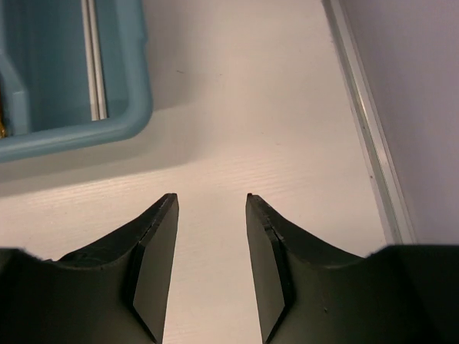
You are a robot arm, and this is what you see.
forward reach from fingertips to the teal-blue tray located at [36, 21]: 24 cm
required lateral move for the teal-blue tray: Left
